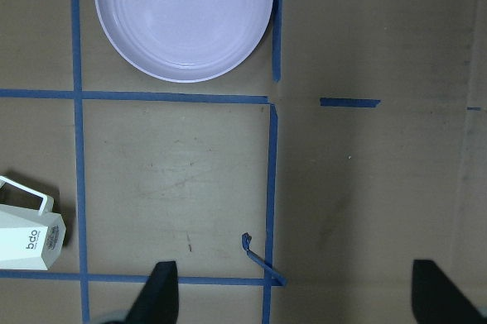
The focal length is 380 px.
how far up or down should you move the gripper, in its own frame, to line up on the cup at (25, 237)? down by 3.8 inches
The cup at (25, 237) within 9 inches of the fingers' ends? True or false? false
